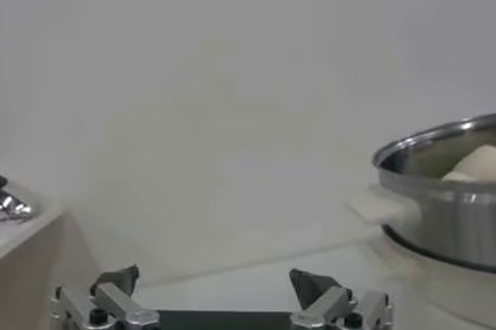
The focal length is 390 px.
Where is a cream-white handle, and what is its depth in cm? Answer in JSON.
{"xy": [382, 207], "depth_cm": 35.4}
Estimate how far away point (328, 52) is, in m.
0.67
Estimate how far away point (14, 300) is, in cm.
80.7
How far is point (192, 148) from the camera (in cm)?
71.3
